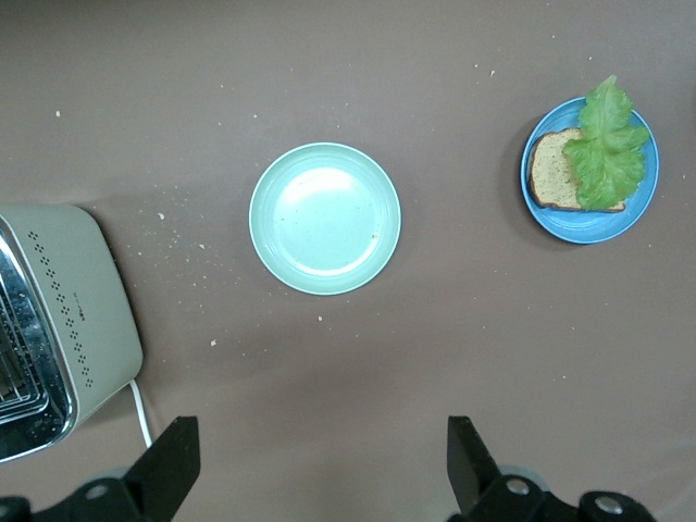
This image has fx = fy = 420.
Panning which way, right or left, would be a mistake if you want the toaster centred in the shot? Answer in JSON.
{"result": "right"}
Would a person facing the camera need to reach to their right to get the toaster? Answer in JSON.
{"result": "yes"}
